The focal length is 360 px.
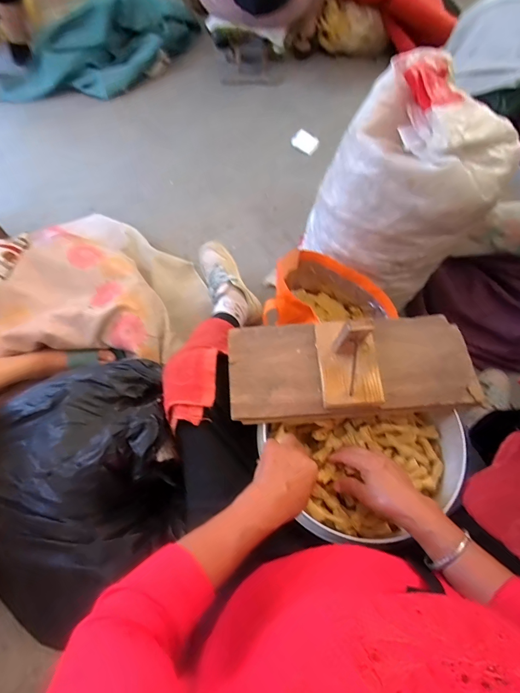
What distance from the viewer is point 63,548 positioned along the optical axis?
0.544 metres

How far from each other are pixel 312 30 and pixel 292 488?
1.910 metres

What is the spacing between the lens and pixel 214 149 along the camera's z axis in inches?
51.24

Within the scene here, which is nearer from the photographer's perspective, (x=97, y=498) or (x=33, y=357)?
(x=97, y=498)

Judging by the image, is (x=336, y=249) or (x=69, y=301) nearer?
(x=336, y=249)

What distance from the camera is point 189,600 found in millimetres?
326

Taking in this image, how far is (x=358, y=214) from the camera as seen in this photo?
681mm

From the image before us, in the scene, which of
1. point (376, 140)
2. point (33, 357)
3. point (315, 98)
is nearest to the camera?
point (376, 140)

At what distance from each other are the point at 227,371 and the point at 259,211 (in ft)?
2.472

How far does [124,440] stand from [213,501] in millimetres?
161

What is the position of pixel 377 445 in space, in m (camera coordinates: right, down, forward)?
(0.191, 0.161, 0.585)

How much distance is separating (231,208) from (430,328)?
30.07 inches

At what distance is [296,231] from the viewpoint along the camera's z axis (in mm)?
1103

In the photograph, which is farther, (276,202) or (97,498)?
(276,202)

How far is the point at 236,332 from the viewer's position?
0.604 m

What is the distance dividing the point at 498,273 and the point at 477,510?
0.620 metres

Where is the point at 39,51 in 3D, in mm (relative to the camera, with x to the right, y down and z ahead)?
(-905, -1211, 1476)

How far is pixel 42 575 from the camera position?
56.5cm

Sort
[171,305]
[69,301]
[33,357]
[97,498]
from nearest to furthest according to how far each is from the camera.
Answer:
1. [97,498]
2. [33,357]
3. [69,301]
4. [171,305]

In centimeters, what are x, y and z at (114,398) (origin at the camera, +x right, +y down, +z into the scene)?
(-25.0, 8.9, 61.8)

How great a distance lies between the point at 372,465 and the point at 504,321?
0.602 metres

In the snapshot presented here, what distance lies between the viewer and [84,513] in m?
0.547

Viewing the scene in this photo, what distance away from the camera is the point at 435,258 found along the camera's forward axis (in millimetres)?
727
